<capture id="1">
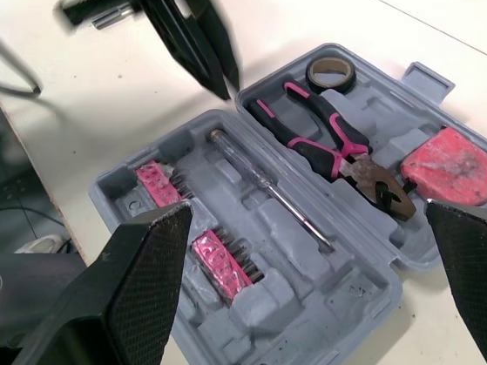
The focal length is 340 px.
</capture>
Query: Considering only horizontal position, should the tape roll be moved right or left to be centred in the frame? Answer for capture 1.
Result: Left.
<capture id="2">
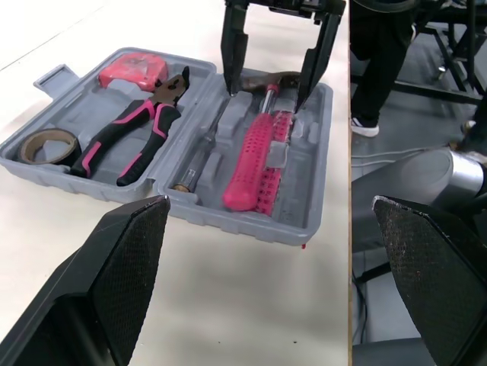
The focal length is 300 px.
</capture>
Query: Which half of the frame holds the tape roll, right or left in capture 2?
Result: Left.
